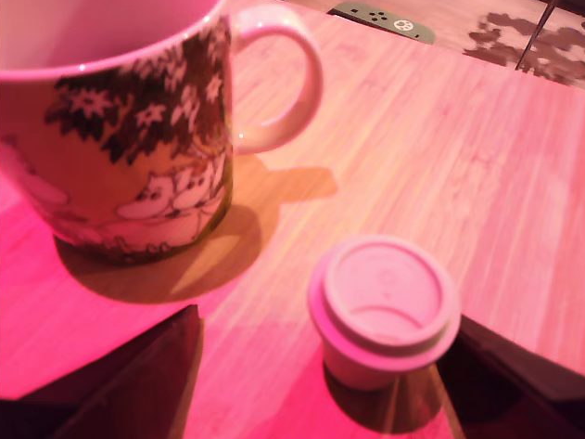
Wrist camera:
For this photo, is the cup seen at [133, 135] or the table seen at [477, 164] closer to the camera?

Looks like the cup.

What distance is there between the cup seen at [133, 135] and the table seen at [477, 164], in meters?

roughly 0.146 meters

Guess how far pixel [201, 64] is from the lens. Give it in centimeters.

Close to 10.4 centimeters.

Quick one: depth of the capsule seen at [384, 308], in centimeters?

About 9.6 centimeters.

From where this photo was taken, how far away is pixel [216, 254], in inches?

I'd say 6.0 inches.

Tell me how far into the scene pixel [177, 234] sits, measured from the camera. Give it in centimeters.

I'd say 14.2 centimeters.

